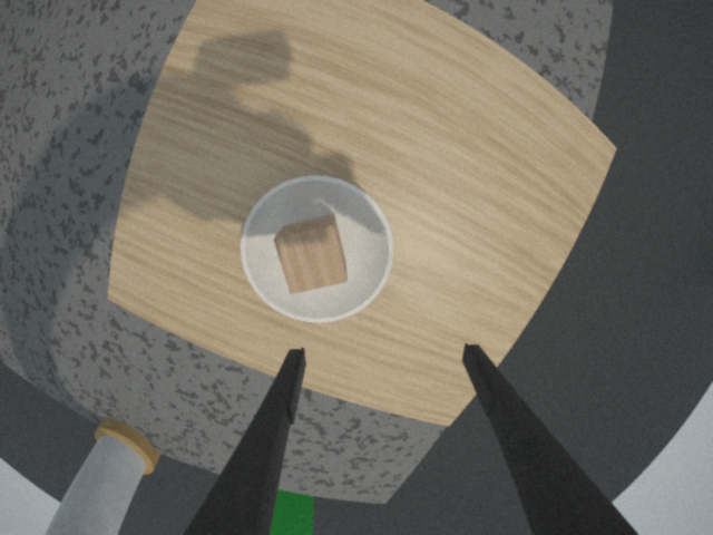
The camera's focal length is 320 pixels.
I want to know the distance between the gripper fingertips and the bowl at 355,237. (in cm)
Estimated at 11.2 cm.

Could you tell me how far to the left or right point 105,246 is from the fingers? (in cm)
From here, 22.1 cm to the left.

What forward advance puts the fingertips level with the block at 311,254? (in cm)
That'd be 7.4 cm.

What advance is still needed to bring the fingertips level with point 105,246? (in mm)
I'd say 104 mm.

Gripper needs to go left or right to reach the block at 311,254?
Going by the photo, left.

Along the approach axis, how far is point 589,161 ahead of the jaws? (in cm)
12.6 cm or so.

